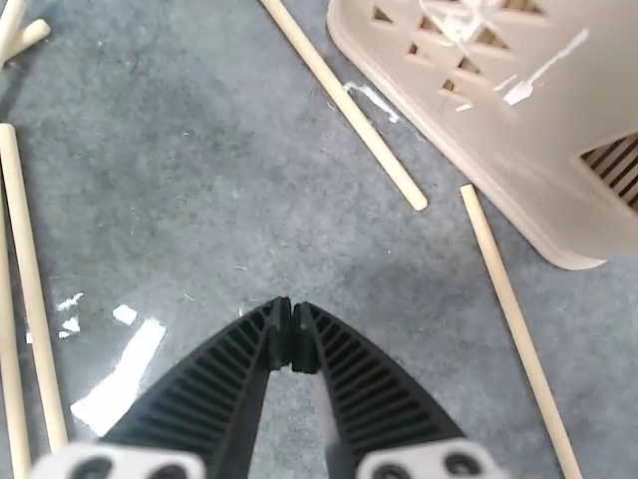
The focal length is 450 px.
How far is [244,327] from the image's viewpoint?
0.382 ft

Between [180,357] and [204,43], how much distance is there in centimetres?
12.0

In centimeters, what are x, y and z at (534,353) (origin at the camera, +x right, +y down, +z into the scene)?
(7.7, 4.3, 16.9)

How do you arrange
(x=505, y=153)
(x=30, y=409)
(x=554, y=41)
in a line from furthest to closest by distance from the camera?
(x=30, y=409) > (x=505, y=153) > (x=554, y=41)

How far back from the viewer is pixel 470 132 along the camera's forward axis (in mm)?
150

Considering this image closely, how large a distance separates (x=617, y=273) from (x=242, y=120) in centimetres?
15.6

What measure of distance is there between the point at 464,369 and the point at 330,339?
8.0 centimetres

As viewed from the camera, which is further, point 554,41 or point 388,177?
point 388,177

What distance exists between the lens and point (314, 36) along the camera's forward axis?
0.575 feet

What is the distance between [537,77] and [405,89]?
0.066 meters

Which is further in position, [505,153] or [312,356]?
[505,153]

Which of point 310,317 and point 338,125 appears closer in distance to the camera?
point 310,317

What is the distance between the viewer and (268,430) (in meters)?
0.168

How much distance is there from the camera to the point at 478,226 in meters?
0.171

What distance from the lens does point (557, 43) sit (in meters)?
0.091

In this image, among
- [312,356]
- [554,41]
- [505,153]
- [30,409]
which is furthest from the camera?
[30,409]

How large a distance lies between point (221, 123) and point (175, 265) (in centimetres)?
5.7

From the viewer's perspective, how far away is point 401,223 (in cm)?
17.3

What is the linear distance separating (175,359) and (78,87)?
0.359 ft

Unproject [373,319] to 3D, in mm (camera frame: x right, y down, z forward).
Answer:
(17, 30, 171)

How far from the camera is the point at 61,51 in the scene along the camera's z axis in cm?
17.2

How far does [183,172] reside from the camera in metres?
0.171

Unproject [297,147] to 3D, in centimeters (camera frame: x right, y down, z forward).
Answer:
(-1.2, -3.6, 17.3)
